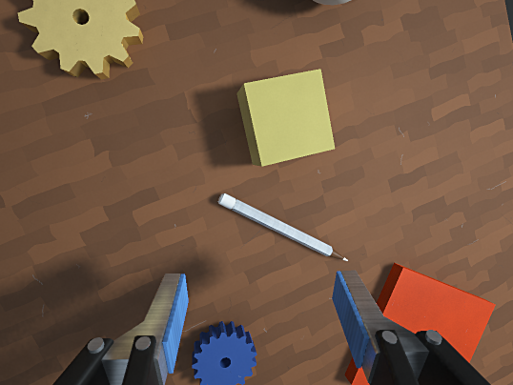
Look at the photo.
the pencil ahead of fingertips along the tool axis	0.049 meters
L/R of the pencil w.r.t. gripper	right
the tile near (429, 311) L/R of the gripper	right
